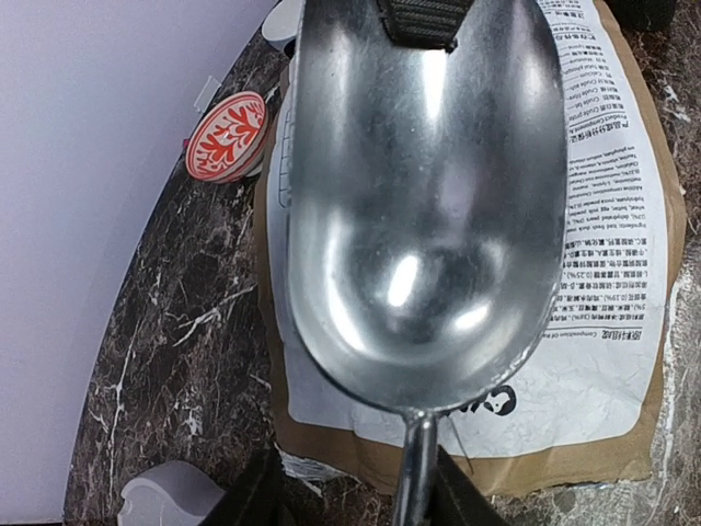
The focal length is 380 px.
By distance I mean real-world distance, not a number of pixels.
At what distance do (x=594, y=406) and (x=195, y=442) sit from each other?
1.168ft

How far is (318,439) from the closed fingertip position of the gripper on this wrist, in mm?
144

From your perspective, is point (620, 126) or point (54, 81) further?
point (54, 81)

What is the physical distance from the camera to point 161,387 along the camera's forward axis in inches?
15.19

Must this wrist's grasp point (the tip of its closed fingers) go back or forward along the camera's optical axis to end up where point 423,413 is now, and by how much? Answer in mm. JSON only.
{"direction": "back", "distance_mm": 17}

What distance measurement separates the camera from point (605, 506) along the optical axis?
0.172 m

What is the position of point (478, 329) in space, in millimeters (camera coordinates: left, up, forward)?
(-32, -15, 83)

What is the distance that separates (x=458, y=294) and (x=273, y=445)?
0.910 feet

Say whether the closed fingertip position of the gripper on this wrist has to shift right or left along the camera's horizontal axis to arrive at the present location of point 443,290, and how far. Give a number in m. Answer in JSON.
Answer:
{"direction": "right", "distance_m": 0.022}

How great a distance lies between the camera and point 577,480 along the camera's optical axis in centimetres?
14.4

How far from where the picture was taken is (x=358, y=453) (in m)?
0.204

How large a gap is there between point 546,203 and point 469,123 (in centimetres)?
2.7

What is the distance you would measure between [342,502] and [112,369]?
0.372 meters

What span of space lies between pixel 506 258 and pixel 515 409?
0.109 meters

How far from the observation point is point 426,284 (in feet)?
0.287

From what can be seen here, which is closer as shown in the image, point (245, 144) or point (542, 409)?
point (542, 409)

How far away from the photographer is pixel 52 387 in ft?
1.431

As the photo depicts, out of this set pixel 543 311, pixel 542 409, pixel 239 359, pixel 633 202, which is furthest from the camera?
pixel 239 359

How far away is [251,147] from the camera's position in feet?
1.148

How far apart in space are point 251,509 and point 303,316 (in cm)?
4.4

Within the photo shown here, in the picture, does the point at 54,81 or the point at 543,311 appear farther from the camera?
the point at 54,81

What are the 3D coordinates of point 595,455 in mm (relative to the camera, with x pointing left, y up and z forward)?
(-130, -97, 144)

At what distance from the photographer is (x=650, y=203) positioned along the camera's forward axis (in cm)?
12.4

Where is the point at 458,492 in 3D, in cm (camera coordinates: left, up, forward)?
(-2.4, -4.8, 6.6)

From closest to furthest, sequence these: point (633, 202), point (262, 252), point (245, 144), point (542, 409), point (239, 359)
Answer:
point (633, 202), point (542, 409), point (262, 252), point (239, 359), point (245, 144)

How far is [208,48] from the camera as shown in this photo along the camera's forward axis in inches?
20.64

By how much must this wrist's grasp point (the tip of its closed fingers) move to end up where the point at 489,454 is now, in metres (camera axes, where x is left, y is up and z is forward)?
(-0.067, -0.035, 0.060)
